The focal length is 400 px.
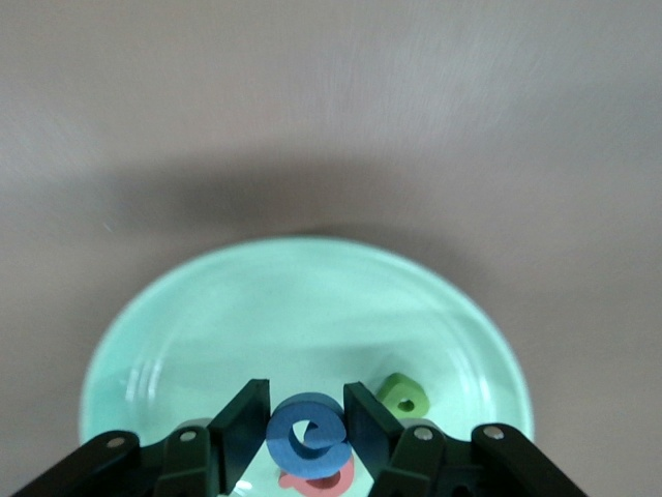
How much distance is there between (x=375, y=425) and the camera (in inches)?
4.63

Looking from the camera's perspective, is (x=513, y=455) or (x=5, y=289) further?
(x=5, y=289)

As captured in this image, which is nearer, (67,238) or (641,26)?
(641,26)

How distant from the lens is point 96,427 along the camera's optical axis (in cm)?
18.1

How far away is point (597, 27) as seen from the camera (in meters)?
0.154

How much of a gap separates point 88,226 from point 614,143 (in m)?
0.230

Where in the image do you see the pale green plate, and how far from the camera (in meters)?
(207, 310), 0.182 meters

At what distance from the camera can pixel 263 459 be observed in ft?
0.673

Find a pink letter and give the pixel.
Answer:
(320, 480)

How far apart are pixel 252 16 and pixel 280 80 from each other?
1.02 inches

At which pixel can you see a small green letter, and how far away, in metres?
[400, 393], 0.186 metres

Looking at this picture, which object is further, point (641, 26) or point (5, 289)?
point (5, 289)

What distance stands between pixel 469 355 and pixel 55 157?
20.3cm

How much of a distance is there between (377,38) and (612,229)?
130 mm

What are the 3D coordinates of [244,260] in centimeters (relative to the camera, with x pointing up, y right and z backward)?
(-0.4, -3.7, -16.6)

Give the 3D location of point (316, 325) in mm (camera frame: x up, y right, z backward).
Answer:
(-35, -8, -185)

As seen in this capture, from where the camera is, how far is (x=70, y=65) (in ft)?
0.530

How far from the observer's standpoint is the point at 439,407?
7.63 inches

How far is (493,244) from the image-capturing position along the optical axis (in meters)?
0.177

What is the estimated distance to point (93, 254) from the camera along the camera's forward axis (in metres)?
0.182
